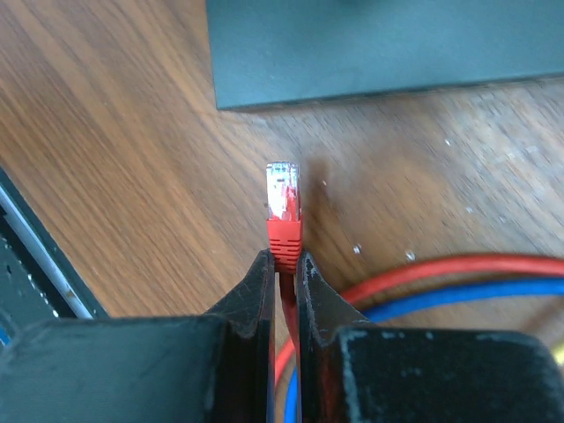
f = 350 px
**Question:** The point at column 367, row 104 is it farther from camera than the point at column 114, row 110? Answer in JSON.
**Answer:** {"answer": false}

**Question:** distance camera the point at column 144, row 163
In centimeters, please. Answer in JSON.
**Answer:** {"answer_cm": 17.8}

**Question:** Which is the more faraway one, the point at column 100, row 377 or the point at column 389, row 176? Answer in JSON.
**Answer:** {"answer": "point at column 389, row 176"}

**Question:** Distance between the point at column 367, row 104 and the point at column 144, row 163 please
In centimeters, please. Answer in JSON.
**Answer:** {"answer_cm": 11.5}

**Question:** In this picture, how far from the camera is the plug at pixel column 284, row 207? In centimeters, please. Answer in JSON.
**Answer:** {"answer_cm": 12.7}

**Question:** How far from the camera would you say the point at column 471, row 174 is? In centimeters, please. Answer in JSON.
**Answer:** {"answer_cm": 12.9}

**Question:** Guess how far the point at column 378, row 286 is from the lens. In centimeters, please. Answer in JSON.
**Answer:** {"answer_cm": 14.9}

